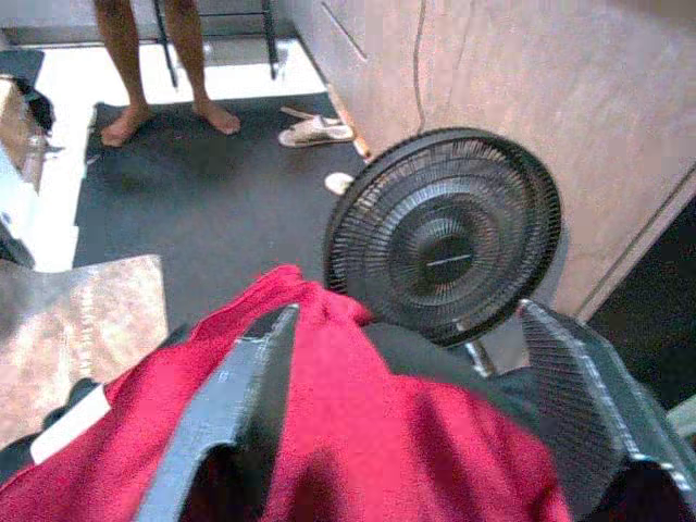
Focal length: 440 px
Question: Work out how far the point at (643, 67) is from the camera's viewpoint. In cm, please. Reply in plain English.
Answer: Its depth is about 50.7 centimeters.

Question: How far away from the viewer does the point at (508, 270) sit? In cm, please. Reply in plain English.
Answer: 65.1 centimeters from the camera.

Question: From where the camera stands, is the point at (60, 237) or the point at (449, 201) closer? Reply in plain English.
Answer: The point at (449, 201) is nearer the lens.

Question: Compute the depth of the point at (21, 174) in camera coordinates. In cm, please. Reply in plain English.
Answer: About 115.0 centimeters from the camera.

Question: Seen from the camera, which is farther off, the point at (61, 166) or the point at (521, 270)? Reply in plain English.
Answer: It's the point at (61, 166).

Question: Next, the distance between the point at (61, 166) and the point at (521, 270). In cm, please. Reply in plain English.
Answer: 136.4 centimeters

